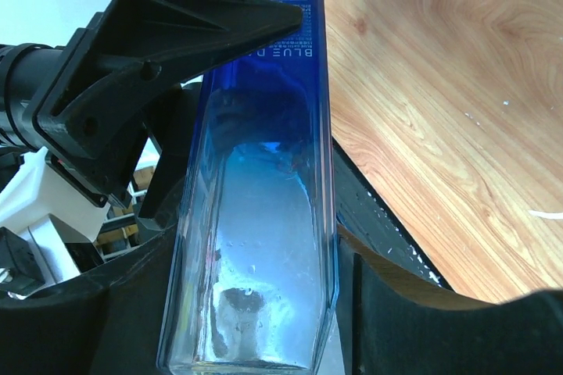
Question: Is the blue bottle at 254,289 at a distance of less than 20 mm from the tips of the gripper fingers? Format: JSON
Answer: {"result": false}

